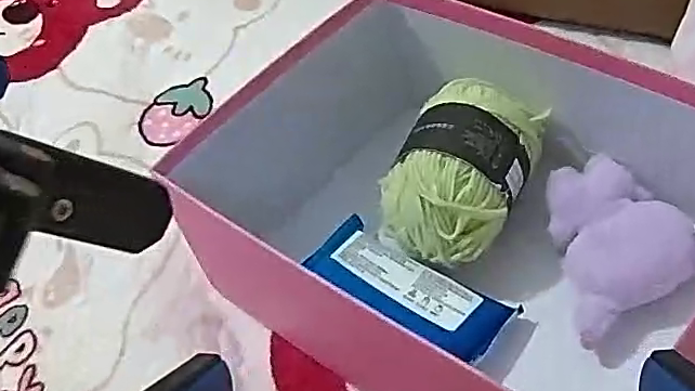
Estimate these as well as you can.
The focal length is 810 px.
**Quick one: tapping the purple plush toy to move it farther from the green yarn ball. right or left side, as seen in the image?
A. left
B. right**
A

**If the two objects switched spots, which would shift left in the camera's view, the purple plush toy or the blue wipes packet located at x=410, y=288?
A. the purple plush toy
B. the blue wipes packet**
A

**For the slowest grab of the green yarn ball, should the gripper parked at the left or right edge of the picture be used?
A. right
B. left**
B

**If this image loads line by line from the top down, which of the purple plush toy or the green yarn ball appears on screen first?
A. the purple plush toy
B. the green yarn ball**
B

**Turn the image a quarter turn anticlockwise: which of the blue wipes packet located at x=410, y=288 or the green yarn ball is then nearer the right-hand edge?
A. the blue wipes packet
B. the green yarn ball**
A

